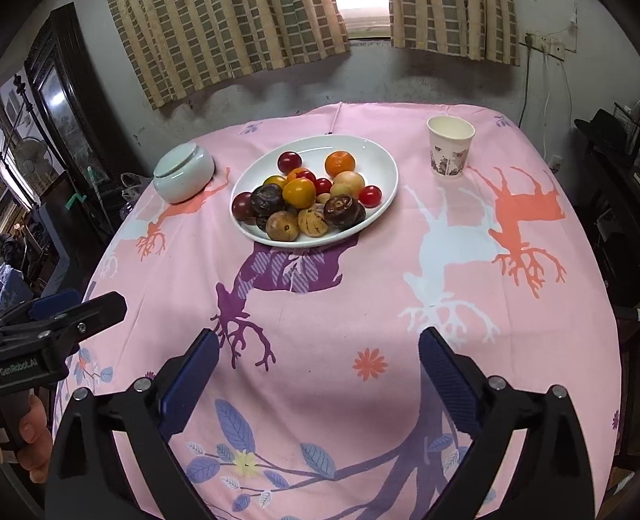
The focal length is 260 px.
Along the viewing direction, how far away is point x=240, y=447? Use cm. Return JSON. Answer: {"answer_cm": 20.1}
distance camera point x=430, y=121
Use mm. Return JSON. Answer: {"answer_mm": 309}
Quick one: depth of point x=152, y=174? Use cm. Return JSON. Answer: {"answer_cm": 129.5}
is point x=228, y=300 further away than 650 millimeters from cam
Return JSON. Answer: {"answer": false}
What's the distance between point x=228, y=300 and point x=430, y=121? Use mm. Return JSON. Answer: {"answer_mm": 377}
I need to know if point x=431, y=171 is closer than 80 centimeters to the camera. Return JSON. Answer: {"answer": true}
